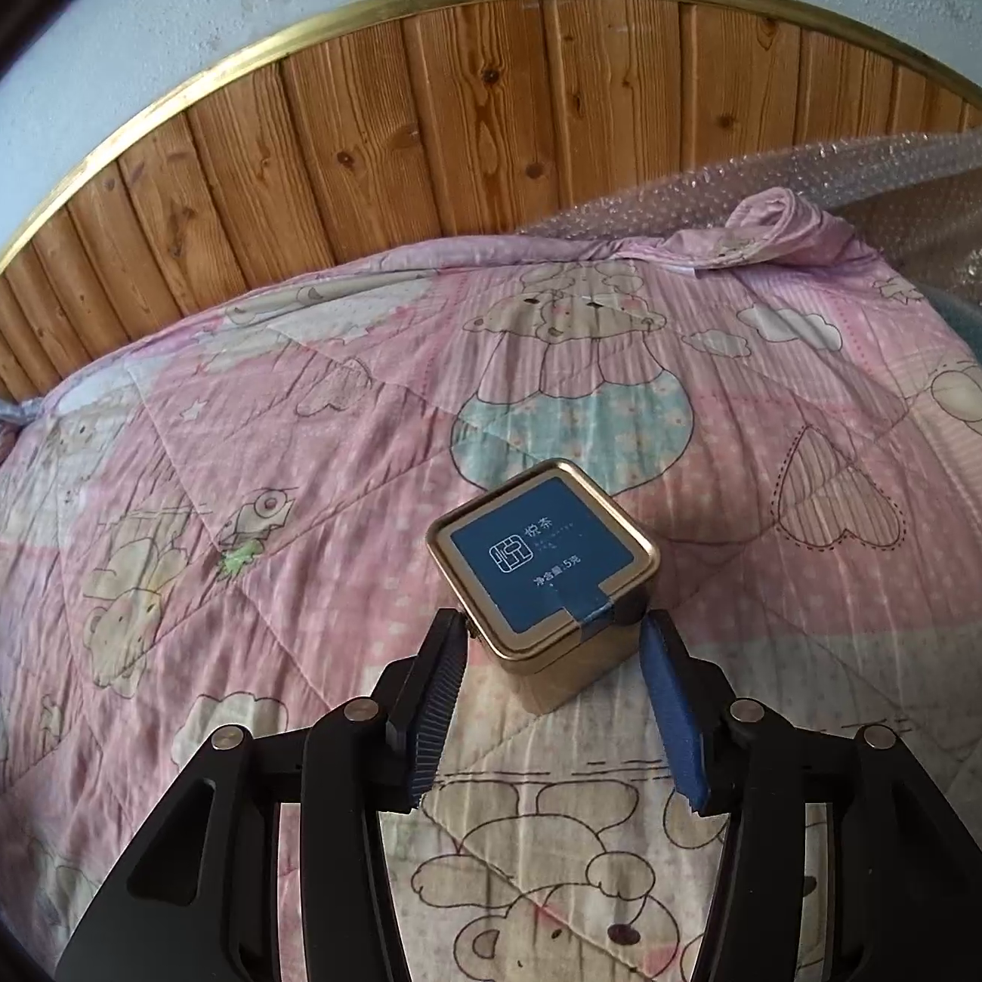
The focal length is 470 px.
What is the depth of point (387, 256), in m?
0.308
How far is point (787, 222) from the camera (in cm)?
22.0
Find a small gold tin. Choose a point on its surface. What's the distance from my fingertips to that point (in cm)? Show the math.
Where the fingertips would meet: at (552, 629), depth ≈ 12.9 cm
Small gold tin: at (552, 571), depth ≈ 11.3 cm
Ahead = object depth - fingertip depth = 11.3 - 12.9 = -1.6 cm
Right of the fingertips ≈ 0.0 cm
Down from the fingertips ≈ -1.9 cm
Distance = √(ahead² + right² + down²) = √((-1.6)² + 0.0² + (-1.9)²) = 2.5 cm
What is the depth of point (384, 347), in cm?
26.4
